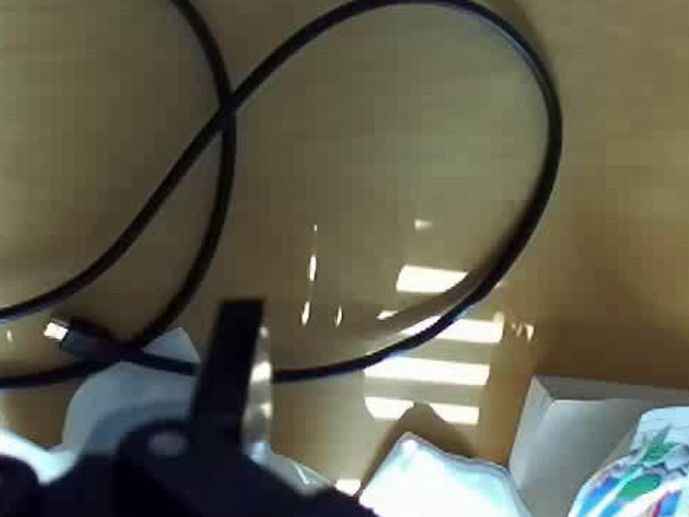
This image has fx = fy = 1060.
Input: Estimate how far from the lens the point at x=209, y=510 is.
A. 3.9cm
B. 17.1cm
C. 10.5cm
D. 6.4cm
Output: C.
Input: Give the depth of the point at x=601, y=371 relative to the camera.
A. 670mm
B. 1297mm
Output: A.
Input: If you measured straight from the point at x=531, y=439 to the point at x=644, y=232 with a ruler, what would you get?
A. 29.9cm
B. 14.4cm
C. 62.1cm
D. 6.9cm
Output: B.
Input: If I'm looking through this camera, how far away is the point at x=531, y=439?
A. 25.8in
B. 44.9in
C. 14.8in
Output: A.
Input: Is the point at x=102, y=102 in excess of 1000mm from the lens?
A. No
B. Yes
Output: A.
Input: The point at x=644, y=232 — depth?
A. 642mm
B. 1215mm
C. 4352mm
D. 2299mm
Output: A.
